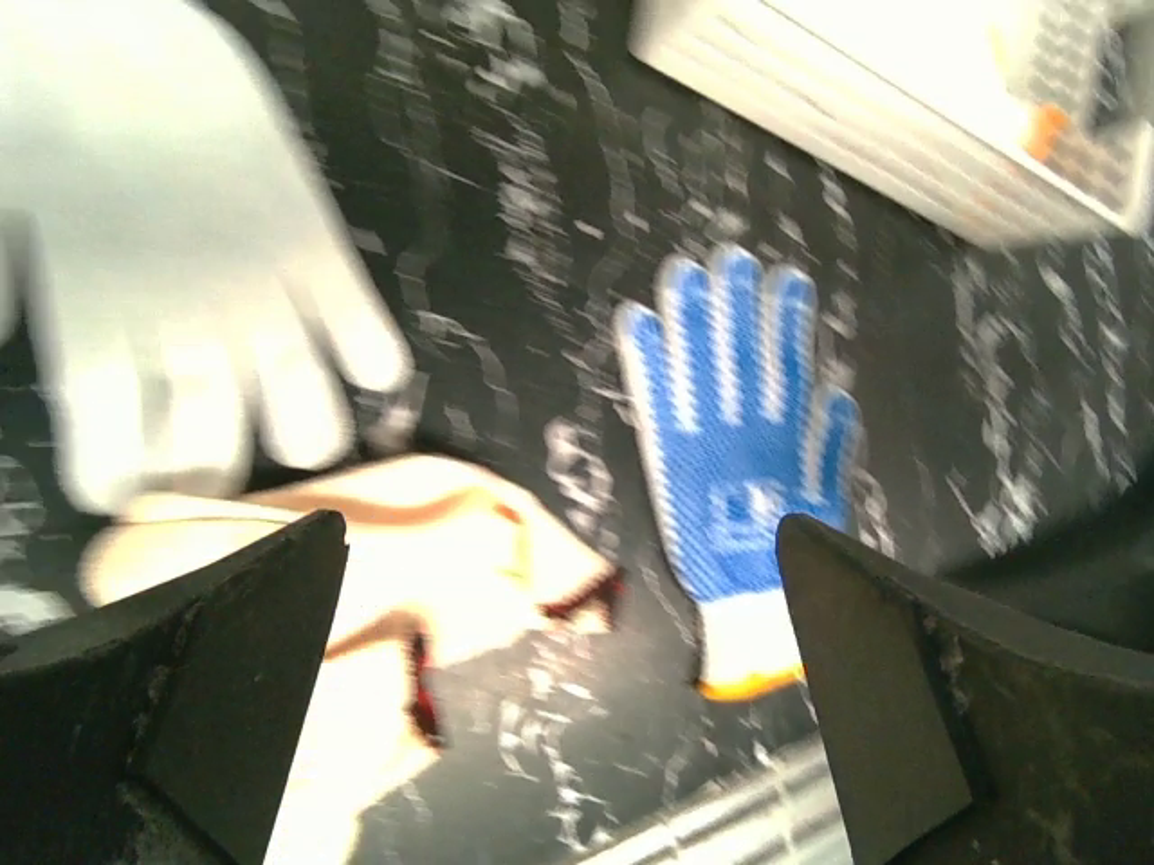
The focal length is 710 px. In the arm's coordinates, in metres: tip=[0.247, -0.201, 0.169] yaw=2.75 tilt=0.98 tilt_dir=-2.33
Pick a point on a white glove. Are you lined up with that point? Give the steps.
White glove: pixel (199, 271)
Where the gripper would land if it went straight down: (395, 492)
Gap right in the picture ≈ -0.069 m
Gap up in the picture ≈ 0.082 m
Picture right, in the arm's axes = (cos(yaw), sin(yaw)) = (cos(2.75), sin(2.75)) = (-0.924, 0.382)
Picture up, in the arm's axes = (-sin(yaw), cos(yaw)) = (-0.382, -0.924)
Move = gap right × picture right + gap up × picture up = -0.069 × (-0.924, 0.382) + 0.082 × (-0.382, -0.924) = (0.032, -0.102) m
New position = tip + move = (0.247, -0.201) + (0.032, -0.102) = (0.279, -0.303) m
Length of the move = √(0.032² + (-0.102)²) = 0.107 m
Lined up (within 0.02 m)? 0.107 ≥ 0.02, so no
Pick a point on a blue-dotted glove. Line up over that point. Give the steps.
Blue-dotted glove: pixel (743, 451)
Where the gripper would land if it went straight down: (395, 492)
Gap right in the picture ≈ 0.181 m
Gap up in the picture ≈ 0.016 m
Picture right, in the arm's axes = (cos(yaw), sin(yaw)) = (cos(2.75), sin(2.75)) = (-0.924, 0.382)
Picture up, in the arm's axes = (-sin(yaw), cos(yaw)) = (-0.382, -0.924)
Move = gap right × picture right + gap up × picture up = 0.181 × (-0.924, 0.382) + 0.016 × (-0.382, -0.924) = (-0.173, 0.054) m
New position = tip + move = (0.247, -0.201) + (-0.173, 0.054) = (0.074, -0.147) m
Length of the move = √((-0.173)² + 0.054²) = 0.181 m
Lined up to begin with (within 0.02 m)? 0.181 ≥ 0.02, so no
